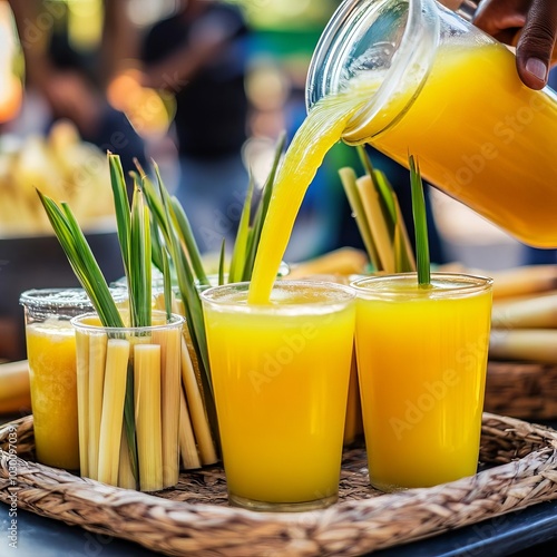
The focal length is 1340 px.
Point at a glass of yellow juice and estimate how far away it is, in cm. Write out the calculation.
Position in the image: (282, 390)
Endpoints: (280, 281), (282, 510)
Apparent span = √((282 - 280)² + (510 - 281)²) = 229 px
Physical span ≈ 12.7 cm
Distance = focal length × physical span / apparent span = 1340 × 12.7 / 229 = 74.3 cm
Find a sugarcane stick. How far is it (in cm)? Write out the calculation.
Position in the image: (169, 400)
Endpoints: (168, 329), (170, 486)
Apparent span = √((170 - 168)² + (486 - 329)²) = 157 px
Physical span ≈ 9.3 cm
Distance = focal length × physical span / apparent span = 1340 × 9.3 / 157 = 79.4 cm
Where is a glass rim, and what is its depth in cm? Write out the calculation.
Position in the image: (281, 306)
Endpoints: (202, 300), (354, 295)
Apparent span = √((354 - 202)² + (300 - 295)²) = 152 px
Physical span ≈ 8.4 cm
Distance = focal length × physical span / apparent span = 1340 × 8.4 / 152 = 74.1 cm
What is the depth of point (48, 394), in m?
0.819
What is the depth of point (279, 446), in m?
0.744
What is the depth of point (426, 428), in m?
0.773
